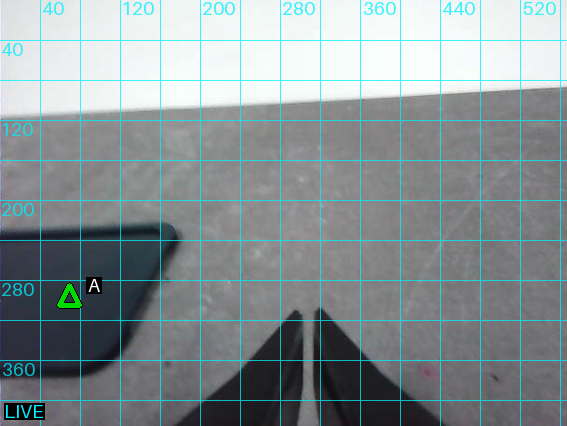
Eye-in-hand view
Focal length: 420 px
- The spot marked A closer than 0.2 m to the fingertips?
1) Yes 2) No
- 2) No
